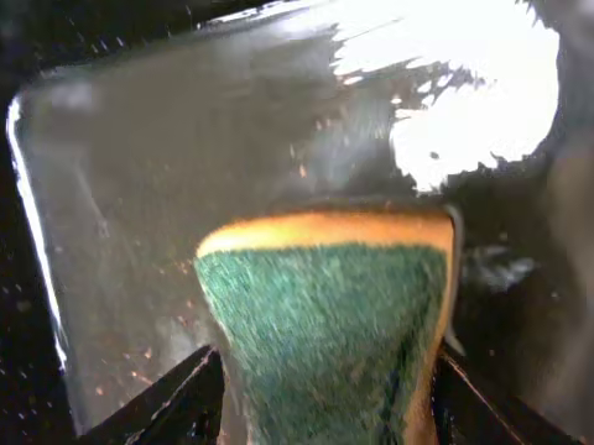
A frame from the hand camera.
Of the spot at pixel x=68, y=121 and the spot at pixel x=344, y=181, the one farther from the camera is the spot at pixel x=68, y=121.
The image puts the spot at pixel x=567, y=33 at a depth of 0.082 m.
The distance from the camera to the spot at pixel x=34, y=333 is 0.122 m.
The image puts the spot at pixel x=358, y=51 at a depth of 0.095 m.
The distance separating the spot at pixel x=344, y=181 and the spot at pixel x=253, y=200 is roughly 0.025 m.
